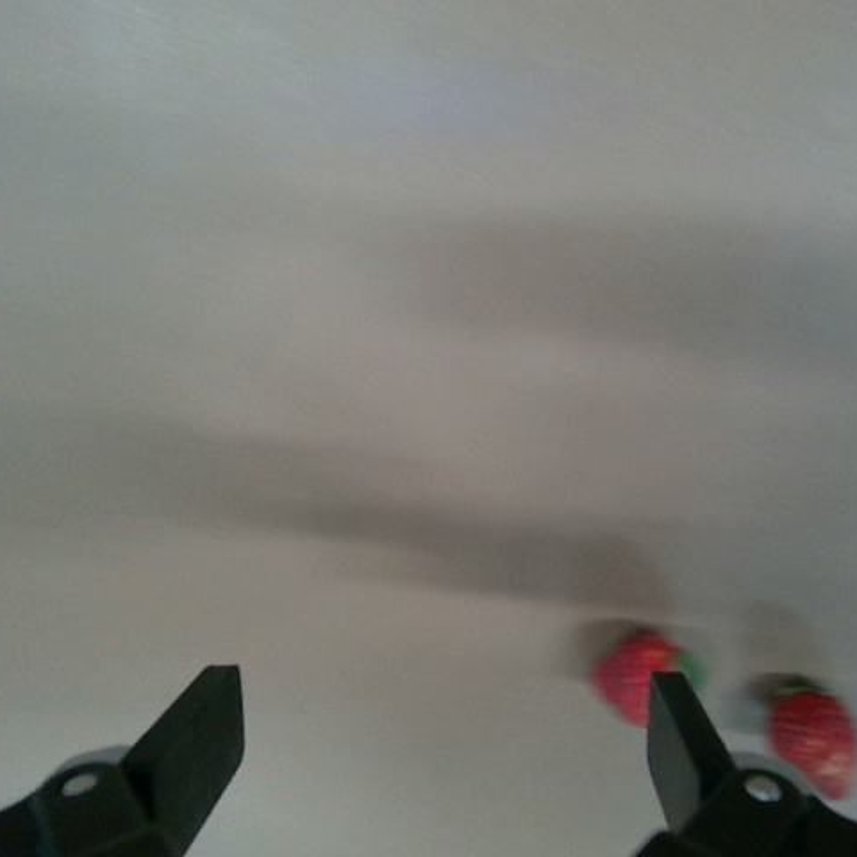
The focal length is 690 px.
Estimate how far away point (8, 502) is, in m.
0.23
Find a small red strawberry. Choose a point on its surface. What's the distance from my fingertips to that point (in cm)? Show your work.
Where the fingertips would meet: pixel (451, 682), depth: about 16.4 cm
Small red strawberry: pixel (622, 677), depth: about 24.7 cm
Ahead = object depth - fingertip depth = 24.7 - 16.4 = 8.3 cm
Right of the fingertips: about 5.6 cm
Down from the fingertips: about 2.9 cm
Distance = sqrt(ahead^2 + right^2 + down^2) = sqrt(8.3^2 + 5.6^2 + 2.9^2) = 10.4 cm
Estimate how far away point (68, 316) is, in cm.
20.9
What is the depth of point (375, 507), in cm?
23.2
